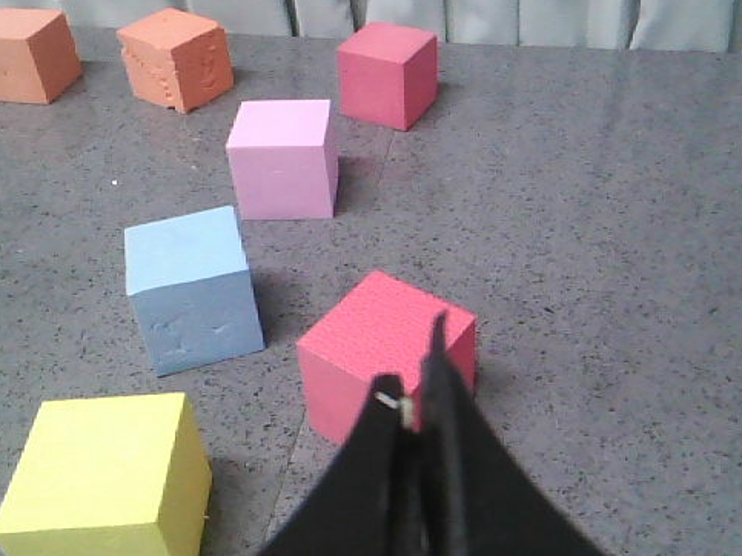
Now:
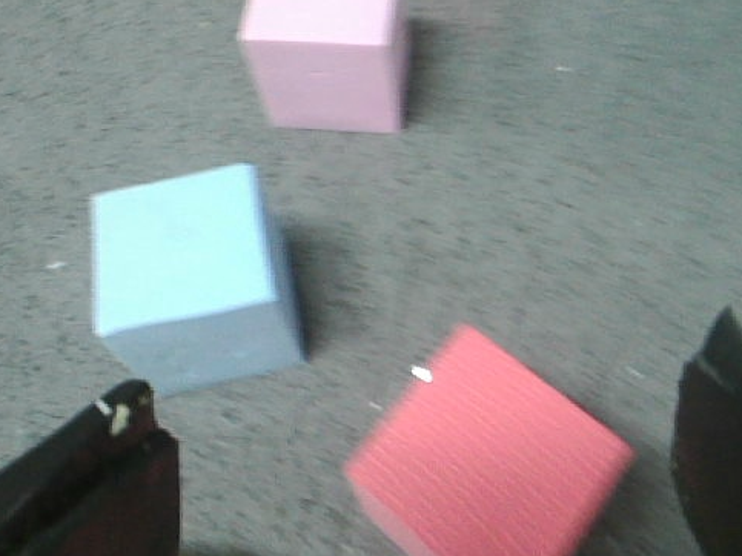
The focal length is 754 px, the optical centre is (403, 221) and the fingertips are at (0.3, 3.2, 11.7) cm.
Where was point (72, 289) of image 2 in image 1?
[91, 321]
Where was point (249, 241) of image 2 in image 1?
[232, 241]
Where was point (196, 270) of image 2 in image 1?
[195, 258]
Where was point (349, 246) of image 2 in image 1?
[297, 282]
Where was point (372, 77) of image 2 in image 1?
[316, 172]
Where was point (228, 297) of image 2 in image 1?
[218, 270]
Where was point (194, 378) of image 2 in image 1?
[184, 355]
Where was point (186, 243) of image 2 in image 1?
[189, 246]
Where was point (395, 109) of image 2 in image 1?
[331, 200]
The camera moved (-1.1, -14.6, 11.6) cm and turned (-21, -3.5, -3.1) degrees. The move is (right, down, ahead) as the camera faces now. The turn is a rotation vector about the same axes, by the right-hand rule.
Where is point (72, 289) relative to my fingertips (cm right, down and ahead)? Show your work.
Same point in image 1: (91, 321)
Lens distortion: small
With the camera's turn undone = (91, 321) rotated by (21, 3.5, 3.1) degrees = (140, 26)
Parallax in y = 26 − 289 = -263 px
Pixels from centre = 26 − 221 = -195 px
Depth = (focal length × move down − pixels from centre × move ahead) / parallax = (754 × (-14.6) − (-195) × 11.6) / (-263) = (-11008.4 − (-2262)) / (-263) = -8746.4 / (-263) = 33.3 cm
Right of the camera ≈ -14.4 cm
Down from the camera ≈ 3.0 cm
Offset = (right, down, depth) − fingertips = (-14.4, 3.0, 33.3) − (0.3, 3.2, 11.7) = (-14.7, -0.2, 21.6) cm
Is that point where the fingertips would close? no
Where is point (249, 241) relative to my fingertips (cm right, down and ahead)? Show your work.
Same point in image 1: (232, 241)
Lens distortion: small
With the camera's turn undone = (232, 241) rotated by (21, 3.5, 3.1) degrees = (278, -53)
Parallax in y = -53 − 241 = -294 px
Pixels from centre = -53 − 221 = -274 px
Depth = (focal length × move down − pixels from centre × move ahead) / parallax = (754 × (-14.6) − (-274) × 11.6) / (-294) = (-11008.4 − (-3178.4)) / (-294) = -7830 / (-294) = 26.6 cm
Right of the camera = (x − centre x) × depth / focal length = (249 − 403) × 26.6 / 754 = -5.4 cm
Down from the camera = (y − centre y) × depth / focal length = (241 − 221) × 26.6 / 754 = 0.7 cm
Offset = (right, down, depth) − fingertips = (-5.4, 0.7, 26.6) − (0.3, 3.2, 11.7) = (-5.7, -2.5, 14.9) cm
Is that point where the fingertips would close? no
